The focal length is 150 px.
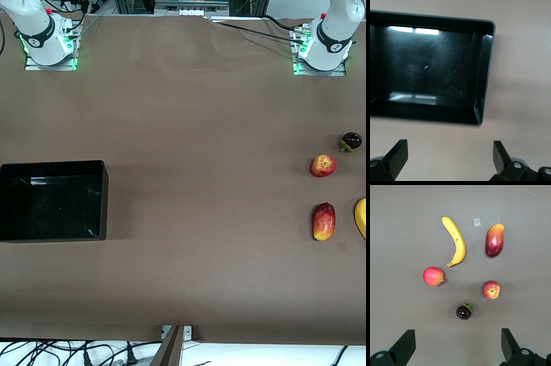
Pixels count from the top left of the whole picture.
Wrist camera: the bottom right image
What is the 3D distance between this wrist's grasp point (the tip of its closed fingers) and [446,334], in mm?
538

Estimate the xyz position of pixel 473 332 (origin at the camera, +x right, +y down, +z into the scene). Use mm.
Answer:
(58, 253, 640)

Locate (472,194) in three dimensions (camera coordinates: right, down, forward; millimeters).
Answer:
(43, -301, 540)

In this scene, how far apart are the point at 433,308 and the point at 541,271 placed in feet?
1.55

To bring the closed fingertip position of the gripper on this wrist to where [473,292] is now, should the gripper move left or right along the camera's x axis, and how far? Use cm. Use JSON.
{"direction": "right", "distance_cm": 5.6}

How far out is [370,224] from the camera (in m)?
0.61

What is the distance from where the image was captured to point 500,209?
0.54m

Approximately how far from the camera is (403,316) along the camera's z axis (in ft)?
2.21

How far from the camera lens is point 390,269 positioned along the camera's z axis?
25.14 inches

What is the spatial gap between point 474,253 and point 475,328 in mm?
325

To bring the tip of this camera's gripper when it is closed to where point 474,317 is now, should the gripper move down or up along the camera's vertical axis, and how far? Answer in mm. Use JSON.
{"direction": "down", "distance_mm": 117}

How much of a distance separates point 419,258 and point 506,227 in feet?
1.20

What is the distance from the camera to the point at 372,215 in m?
0.61

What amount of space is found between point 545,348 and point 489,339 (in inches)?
9.65

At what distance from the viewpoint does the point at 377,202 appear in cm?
59.5

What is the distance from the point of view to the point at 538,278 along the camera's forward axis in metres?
0.56

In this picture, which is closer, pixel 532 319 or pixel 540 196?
pixel 540 196

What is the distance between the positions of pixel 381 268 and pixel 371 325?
0.936 ft

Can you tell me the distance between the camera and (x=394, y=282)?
0.65m

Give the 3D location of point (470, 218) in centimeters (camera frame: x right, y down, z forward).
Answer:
(3.9, -21.8, 55.6)

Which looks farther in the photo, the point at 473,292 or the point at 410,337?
the point at 473,292

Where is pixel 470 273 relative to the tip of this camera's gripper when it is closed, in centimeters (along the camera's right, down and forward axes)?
(4.4, -7.2, 43.1)

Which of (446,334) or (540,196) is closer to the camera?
(540,196)

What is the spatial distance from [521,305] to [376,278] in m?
0.63

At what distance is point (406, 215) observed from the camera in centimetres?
58.8

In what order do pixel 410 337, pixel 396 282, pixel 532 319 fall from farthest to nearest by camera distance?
pixel 396 282 → pixel 532 319 → pixel 410 337

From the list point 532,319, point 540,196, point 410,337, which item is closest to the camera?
point 410,337
